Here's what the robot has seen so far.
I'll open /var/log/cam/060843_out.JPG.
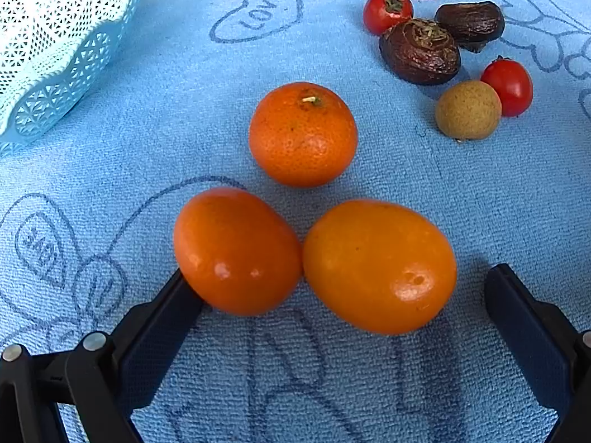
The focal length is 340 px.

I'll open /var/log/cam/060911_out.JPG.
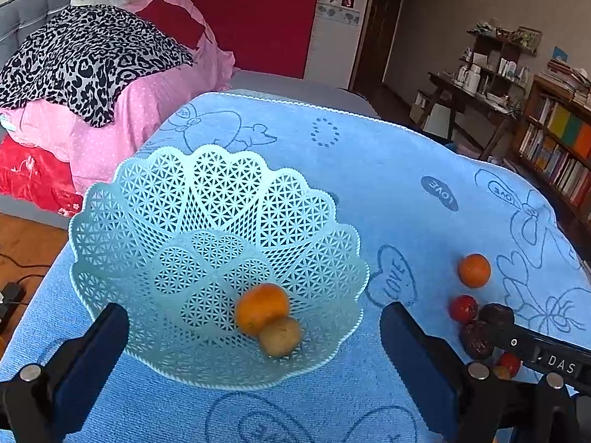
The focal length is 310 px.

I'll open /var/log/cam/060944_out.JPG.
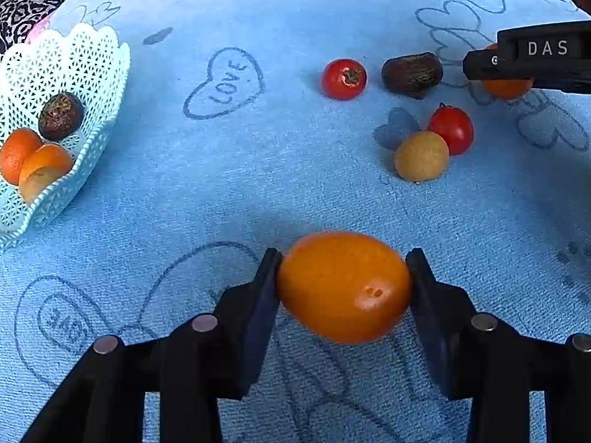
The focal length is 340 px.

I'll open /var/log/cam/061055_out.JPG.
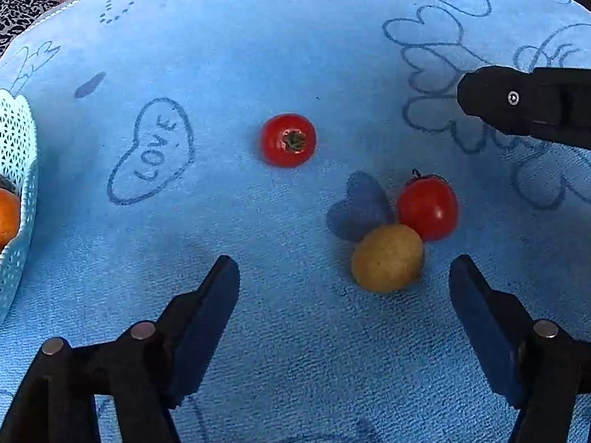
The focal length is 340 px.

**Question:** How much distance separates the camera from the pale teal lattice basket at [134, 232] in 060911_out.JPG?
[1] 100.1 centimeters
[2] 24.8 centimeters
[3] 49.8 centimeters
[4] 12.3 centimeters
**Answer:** 2

